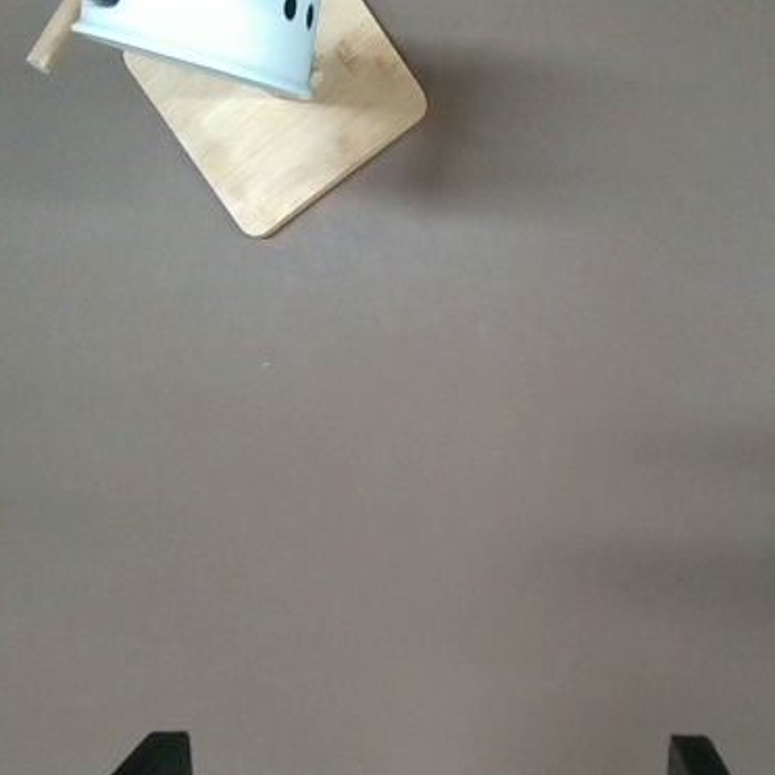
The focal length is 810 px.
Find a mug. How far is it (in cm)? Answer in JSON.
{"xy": [203, 17], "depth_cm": 30.1}
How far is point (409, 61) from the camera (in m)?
0.558
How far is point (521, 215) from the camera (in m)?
0.570
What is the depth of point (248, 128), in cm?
56.4
